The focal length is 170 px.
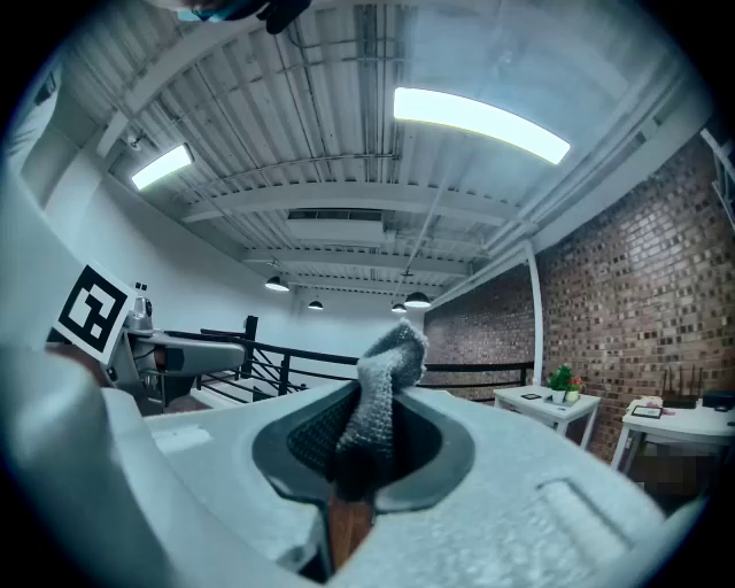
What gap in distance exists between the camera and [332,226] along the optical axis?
2387mm

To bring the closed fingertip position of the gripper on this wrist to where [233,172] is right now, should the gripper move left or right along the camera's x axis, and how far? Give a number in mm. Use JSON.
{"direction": "left", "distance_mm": 1807}

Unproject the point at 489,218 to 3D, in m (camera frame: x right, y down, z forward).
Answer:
(1.483, -0.958, 1.796)

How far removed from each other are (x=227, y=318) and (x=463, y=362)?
578.9 centimetres

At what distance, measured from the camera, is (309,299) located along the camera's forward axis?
5.567 m

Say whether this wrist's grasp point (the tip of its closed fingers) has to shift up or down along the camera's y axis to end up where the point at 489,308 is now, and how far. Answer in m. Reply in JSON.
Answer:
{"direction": "down", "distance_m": 0.174}

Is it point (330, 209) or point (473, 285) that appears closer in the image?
point (330, 209)

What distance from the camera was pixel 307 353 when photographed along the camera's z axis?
178.7 cm

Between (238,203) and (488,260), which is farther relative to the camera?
(488,260)

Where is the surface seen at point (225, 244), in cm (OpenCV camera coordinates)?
(-335.6, -121.5, 327.5)

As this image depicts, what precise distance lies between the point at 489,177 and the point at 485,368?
2.181m

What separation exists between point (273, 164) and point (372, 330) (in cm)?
490.3

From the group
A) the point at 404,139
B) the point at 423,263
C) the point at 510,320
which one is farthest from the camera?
the point at 423,263

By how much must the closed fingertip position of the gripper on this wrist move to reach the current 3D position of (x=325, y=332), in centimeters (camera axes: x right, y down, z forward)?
(-143.3, 113.3, 538.9)

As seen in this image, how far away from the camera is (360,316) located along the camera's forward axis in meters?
5.628

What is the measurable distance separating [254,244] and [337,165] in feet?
10.494

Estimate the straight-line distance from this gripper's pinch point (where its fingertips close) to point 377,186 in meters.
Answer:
2.237

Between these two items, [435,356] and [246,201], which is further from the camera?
[435,356]

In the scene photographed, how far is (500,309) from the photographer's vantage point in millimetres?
2546

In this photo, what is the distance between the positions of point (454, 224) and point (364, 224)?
1428mm

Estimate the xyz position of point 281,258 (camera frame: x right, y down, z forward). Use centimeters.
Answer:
(-209.2, -88.6, 383.4)

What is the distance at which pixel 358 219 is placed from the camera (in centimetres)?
223.6

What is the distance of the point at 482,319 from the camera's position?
303.0cm

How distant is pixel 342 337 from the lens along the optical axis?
549.7 cm

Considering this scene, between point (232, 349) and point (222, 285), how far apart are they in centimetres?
459.4

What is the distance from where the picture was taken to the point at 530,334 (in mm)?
1819

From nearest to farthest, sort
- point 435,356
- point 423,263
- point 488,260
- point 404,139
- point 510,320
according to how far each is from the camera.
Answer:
point 404,139
point 510,320
point 488,260
point 423,263
point 435,356
